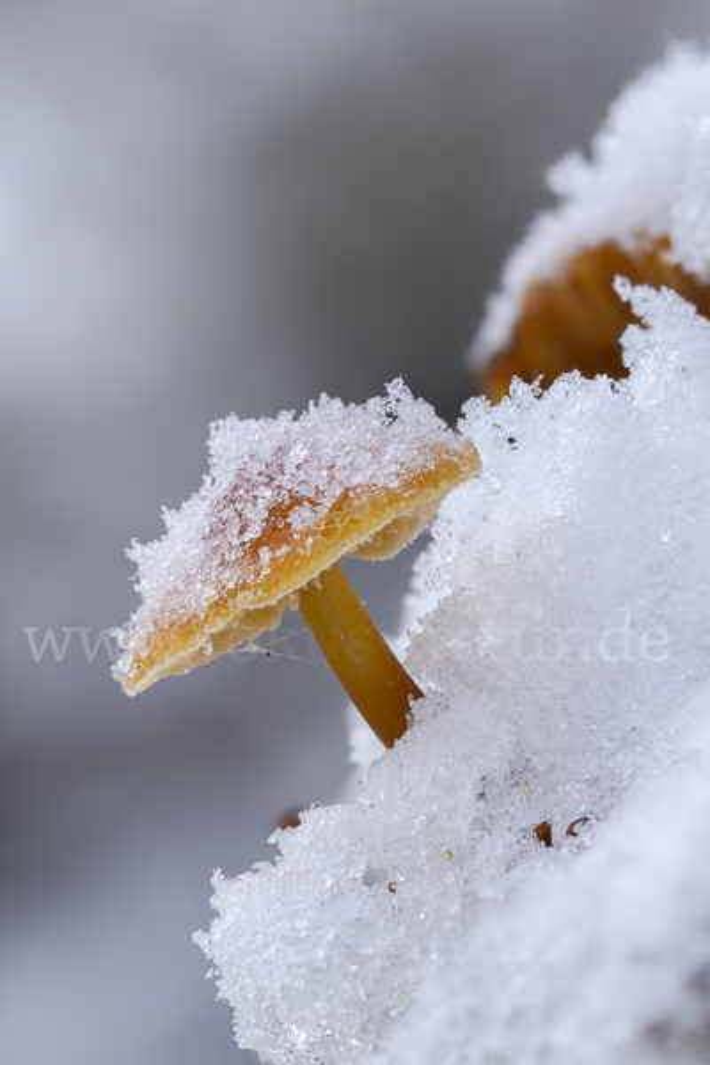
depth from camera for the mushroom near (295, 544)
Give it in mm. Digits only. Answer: 61
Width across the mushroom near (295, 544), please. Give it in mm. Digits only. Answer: 26
